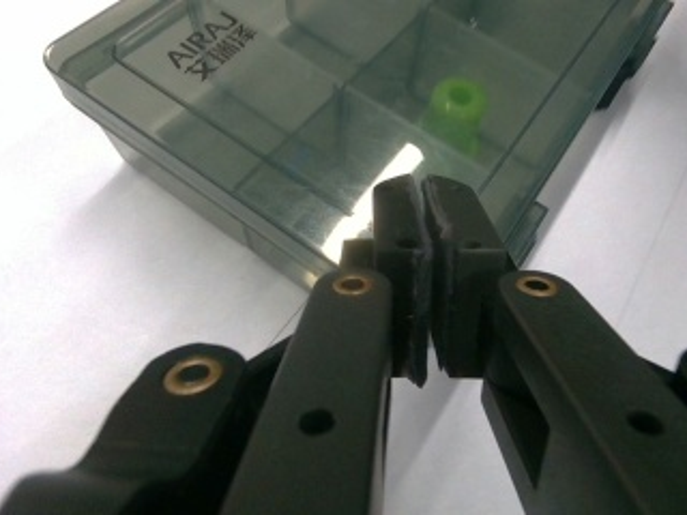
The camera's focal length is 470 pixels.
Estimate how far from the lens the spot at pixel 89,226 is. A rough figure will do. The range from the camera to the spot at pixel 89,226 is 0.17 meters.
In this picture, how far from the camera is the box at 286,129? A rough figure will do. The camera sees the box at 286,129 at a depth of 0.13 meters.
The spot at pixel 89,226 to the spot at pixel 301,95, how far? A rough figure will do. From the spot at pixel 89,226 to the spot at pixel 301,95 it is 0.09 meters.
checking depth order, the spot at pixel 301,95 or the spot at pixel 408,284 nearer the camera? Weighing the spot at pixel 301,95 against the spot at pixel 408,284 for camera distance, the nearer is the spot at pixel 408,284.
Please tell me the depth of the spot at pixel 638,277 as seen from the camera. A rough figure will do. The estimated depth of the spot at pixel 638,277 from the camera is 0.16 meters.
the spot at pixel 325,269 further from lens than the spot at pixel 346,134 No
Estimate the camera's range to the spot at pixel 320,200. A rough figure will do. Seen from the camera, the spot at pixel 320,200 lies at a depth of 0.12 meters.
